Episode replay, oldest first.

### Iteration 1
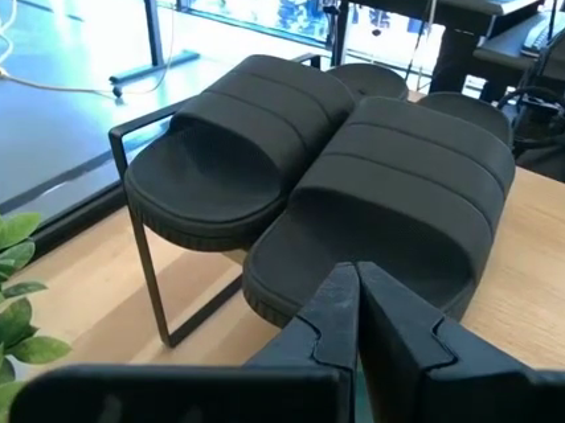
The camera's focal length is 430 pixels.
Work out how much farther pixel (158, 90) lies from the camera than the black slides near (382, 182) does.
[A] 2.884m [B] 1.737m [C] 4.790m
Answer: [A] 2.884m
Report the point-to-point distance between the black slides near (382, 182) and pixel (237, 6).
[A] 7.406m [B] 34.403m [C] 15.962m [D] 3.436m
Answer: [D] 3.436m
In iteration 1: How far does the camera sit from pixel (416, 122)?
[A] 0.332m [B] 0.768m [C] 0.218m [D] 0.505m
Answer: [C] 0.218m
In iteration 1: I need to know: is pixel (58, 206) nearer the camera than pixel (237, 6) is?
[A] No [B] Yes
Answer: [B] Yes

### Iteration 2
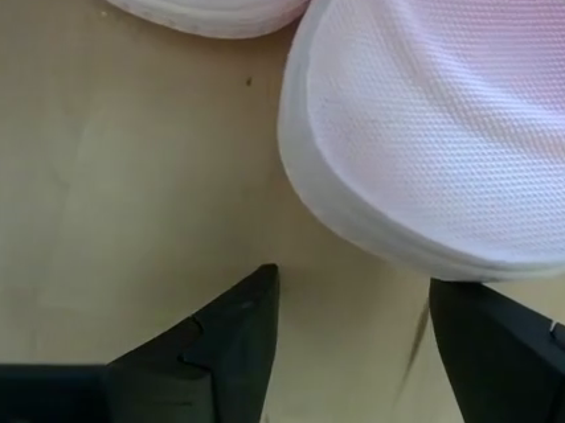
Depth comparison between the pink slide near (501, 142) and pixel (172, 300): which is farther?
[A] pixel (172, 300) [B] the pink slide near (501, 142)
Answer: [A] pixel (172, 300)

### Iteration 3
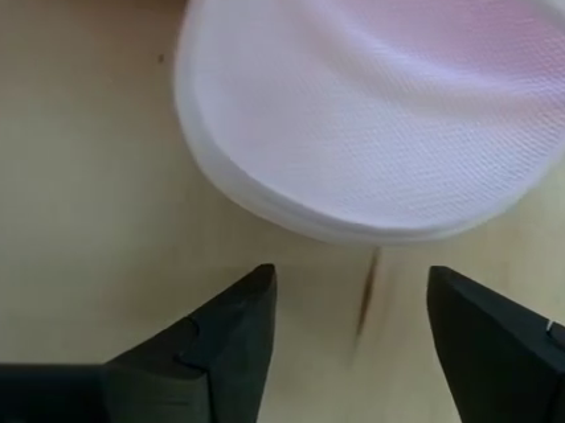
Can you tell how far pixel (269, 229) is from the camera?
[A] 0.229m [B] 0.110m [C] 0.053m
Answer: [B] 0.110m
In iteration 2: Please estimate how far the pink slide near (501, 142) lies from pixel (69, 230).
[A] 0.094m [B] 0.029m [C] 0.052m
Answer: [A] 0.094m
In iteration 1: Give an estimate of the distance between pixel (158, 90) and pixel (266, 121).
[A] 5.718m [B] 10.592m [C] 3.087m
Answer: [C] 3.087m
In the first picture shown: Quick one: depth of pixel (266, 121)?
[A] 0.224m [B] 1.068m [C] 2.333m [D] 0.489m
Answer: [A] 0.224m
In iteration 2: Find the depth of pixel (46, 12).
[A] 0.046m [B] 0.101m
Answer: [B] 0.101m
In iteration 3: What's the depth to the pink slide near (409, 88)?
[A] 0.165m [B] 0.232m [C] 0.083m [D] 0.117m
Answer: [C] 0.083m
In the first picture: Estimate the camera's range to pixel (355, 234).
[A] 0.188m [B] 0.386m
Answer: [A] 0.188m
